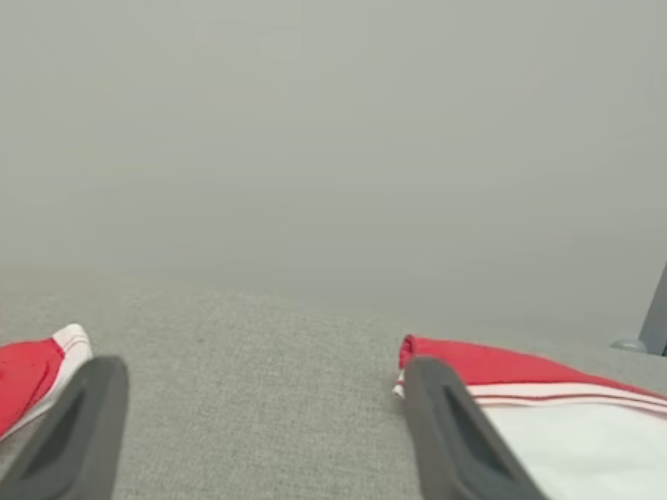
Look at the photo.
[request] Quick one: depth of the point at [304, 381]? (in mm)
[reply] around 354 millimeters
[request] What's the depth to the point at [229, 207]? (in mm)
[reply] around 747 millimeters
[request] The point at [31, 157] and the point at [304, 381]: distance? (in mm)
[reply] around 528 millimeters
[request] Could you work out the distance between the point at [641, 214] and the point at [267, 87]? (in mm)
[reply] around 369 millimeters
